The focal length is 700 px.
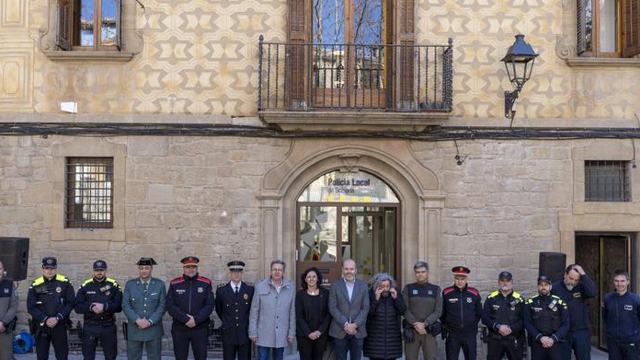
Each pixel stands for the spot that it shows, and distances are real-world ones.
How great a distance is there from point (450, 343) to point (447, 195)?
2.57m

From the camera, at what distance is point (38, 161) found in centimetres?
1022

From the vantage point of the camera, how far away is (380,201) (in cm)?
1063

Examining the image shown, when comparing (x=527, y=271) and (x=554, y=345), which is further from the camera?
(x=527, y=271)

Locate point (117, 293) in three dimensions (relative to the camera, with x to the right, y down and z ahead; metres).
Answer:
(-2.46, 1.37, 8.42)

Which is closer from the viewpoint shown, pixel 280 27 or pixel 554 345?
pixel 554 345

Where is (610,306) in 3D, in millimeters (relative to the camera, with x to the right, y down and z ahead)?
(3379, 1469, 8282)

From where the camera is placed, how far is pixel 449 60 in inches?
401

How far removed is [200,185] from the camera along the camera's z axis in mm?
10237

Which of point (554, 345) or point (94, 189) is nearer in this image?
point (554, 345)

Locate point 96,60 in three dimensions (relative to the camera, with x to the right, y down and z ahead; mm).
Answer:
(-3281, -1752, 10195)

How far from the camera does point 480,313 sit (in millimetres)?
8436

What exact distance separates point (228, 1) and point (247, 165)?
2.44m

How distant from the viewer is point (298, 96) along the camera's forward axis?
10147 millimetres

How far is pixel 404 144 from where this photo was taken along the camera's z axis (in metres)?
10.3

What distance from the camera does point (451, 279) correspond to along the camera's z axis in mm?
10330

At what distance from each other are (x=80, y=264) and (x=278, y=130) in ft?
11.5

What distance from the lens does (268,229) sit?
10.2 meters

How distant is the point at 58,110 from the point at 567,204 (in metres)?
7.62

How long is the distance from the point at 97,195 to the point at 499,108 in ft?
20.0

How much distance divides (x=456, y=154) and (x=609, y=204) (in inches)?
92.7
